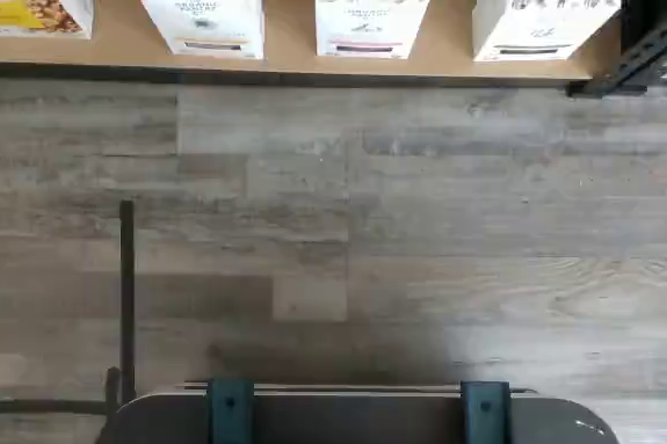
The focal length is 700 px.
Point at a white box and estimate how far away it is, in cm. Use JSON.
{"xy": [513, 29], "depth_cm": 79.8}
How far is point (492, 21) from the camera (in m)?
0.805
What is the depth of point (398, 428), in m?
0.697
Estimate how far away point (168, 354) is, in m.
0.995
